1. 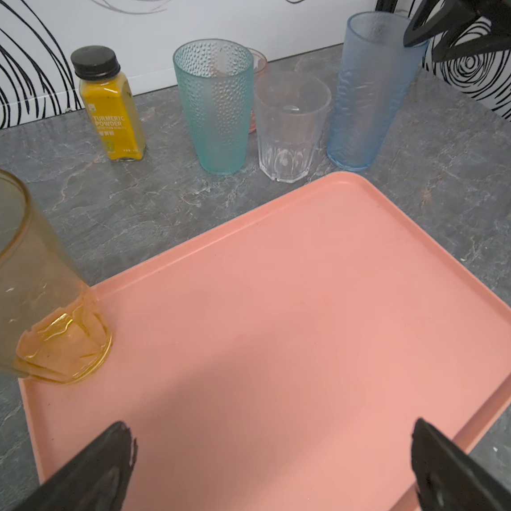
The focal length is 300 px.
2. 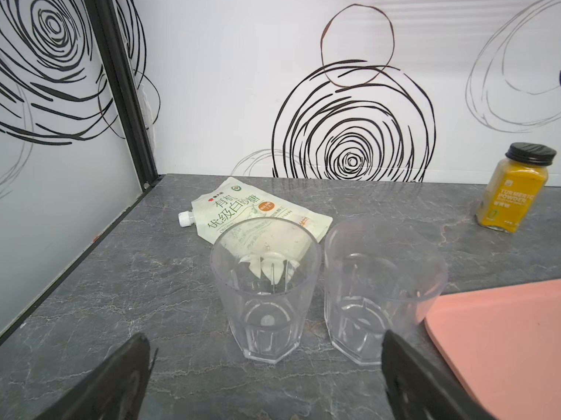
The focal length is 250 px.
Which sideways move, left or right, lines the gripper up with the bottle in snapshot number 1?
Left

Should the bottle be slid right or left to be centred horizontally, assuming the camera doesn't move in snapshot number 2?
Left

